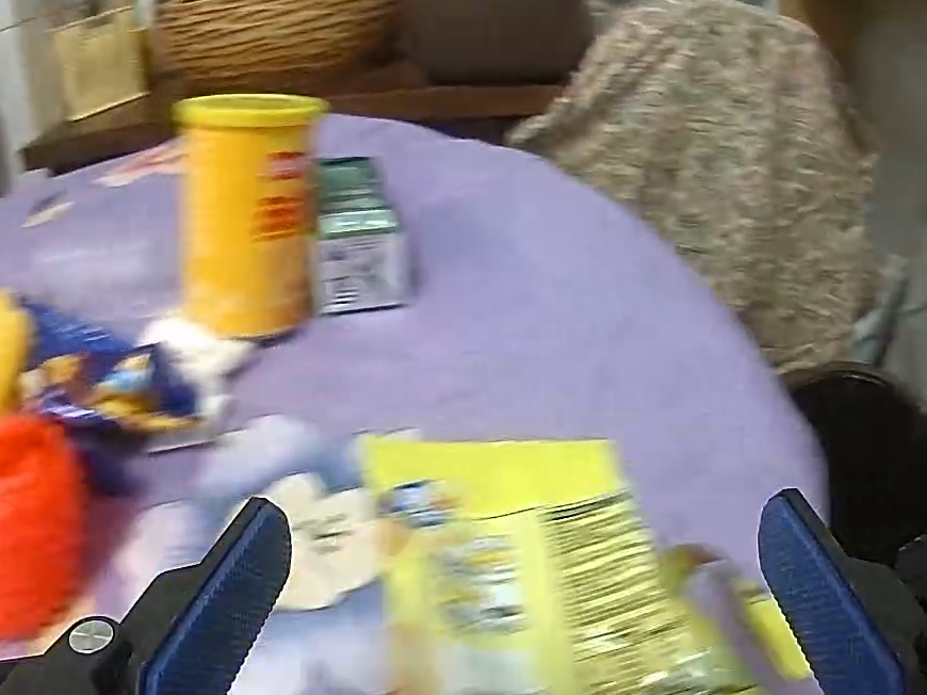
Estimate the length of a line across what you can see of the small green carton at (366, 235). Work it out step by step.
True size ≈ 4.2 cm
Edges: (318, 235), (403, 235)
Apparent size = 403 - 318 = 85 px
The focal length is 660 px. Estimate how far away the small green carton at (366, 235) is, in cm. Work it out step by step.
Distance = focal length × true size / apparent size = 660 × 4.2 / 85 = 32.6 cm
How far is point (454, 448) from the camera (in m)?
0.254
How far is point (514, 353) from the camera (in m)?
0.305
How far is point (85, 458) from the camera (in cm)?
21.6
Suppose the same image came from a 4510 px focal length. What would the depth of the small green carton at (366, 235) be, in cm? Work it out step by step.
Distance = focal length × true size / apparent size = 4510 × 4.2 / 85 = 222.8 cm
